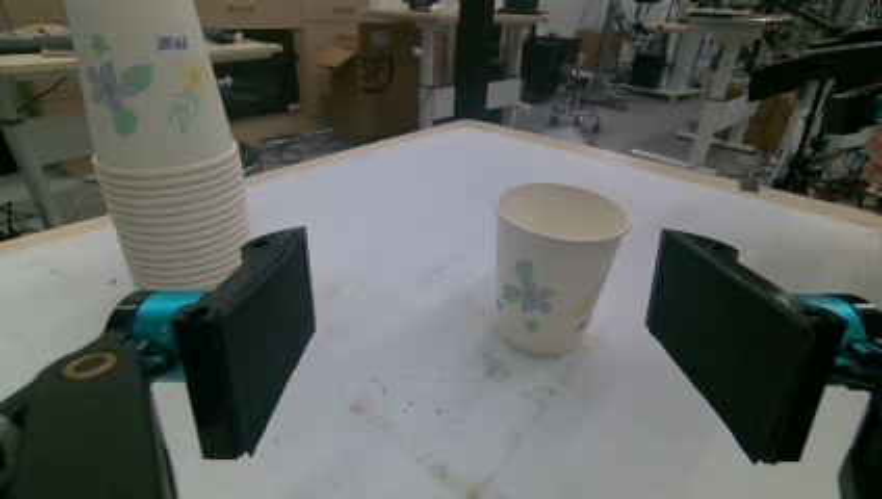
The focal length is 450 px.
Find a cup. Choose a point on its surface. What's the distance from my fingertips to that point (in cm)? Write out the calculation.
Where the fingertips would meet: at (479, 279), depth ≈ 11.4 cm
Cup: at (562, 223), depth ≈ 26.7 cm
Forward = object depth - fingertip depth = 26.7 - 11.4 = 15.3 cm
Right of the fingertips ≈ 6.2 cm
Down from the fingertips ≈ -2.3 cm
Distance = sqrt(forward^2 + right^2 + down^2) = sqrt(15.3^2 + 6.2^2 + (-2.3)^2) = 16.7 cm
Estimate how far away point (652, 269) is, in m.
0.35
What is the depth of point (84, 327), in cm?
26.2
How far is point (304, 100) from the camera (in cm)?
280.2
